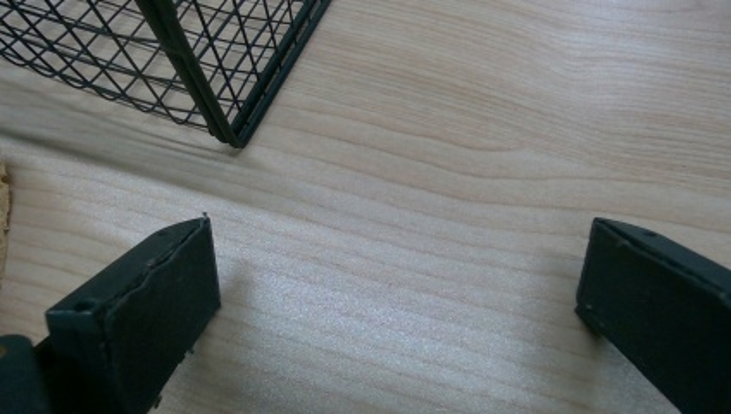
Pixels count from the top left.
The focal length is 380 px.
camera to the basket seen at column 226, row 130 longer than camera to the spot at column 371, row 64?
nope
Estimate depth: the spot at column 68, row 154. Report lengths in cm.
about 11.9 cm
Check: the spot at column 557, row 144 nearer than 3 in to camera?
nope
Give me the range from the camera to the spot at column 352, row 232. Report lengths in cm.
about 10.5 cm
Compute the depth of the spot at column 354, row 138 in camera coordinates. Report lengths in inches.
about 4.7 in
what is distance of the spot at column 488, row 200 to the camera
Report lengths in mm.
about 109 mm
